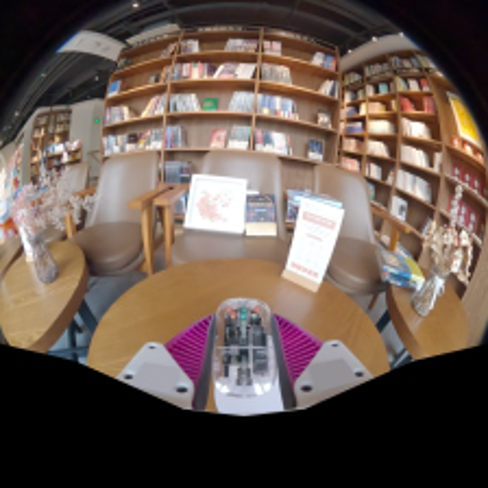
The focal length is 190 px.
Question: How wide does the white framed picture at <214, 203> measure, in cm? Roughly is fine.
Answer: About 29 cm.

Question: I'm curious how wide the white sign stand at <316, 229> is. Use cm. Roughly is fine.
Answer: About 10 cm.

